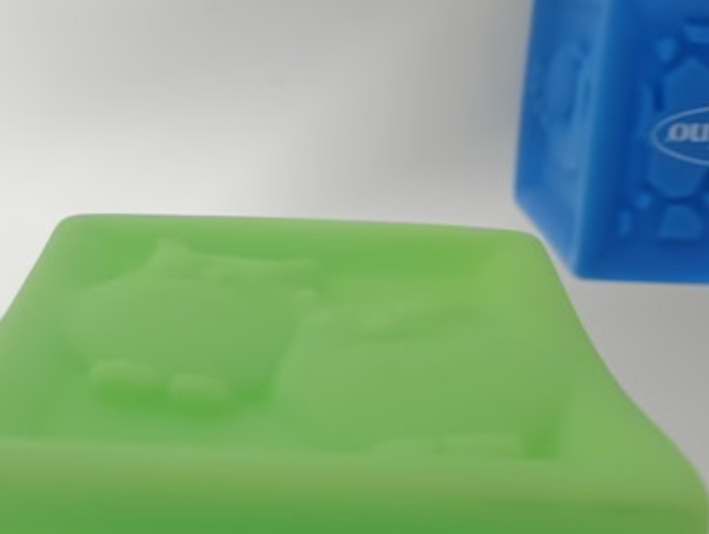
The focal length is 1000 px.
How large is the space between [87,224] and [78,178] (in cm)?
12.7

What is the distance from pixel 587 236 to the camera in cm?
17.5

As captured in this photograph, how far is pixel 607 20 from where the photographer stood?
0.17 meters

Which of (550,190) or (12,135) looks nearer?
(550,190)

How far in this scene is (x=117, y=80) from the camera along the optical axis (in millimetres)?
214

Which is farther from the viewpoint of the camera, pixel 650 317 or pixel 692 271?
pixel 650 317

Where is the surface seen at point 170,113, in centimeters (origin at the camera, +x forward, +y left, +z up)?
(21.7, 4.0, 3.4)

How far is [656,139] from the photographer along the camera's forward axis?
0.564 ft

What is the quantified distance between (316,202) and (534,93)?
0.05m

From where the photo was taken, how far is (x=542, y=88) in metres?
0.20

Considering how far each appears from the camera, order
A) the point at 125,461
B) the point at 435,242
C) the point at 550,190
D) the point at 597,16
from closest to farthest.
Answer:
the point at 125,461 → the point at 435,242 → the point at 597,16 → the point at 550,190

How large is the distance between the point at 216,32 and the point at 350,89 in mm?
32

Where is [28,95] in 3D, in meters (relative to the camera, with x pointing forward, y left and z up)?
(0.214, 0.071, 0.037)

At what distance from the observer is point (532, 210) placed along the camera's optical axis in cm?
20.8

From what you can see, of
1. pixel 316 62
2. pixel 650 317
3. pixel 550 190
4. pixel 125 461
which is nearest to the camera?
pixel 125 461

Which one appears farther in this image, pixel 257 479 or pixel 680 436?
pixel 680 436

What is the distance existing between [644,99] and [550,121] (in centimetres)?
2.8

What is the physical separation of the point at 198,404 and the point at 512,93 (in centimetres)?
15.8

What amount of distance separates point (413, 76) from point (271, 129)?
0.109 ft

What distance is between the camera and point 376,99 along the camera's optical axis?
21.8cm

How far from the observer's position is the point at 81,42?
0.693 ft

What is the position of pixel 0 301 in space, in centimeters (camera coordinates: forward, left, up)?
(22.9, 8.2, -0.8)

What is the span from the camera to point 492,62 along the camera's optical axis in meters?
0.22
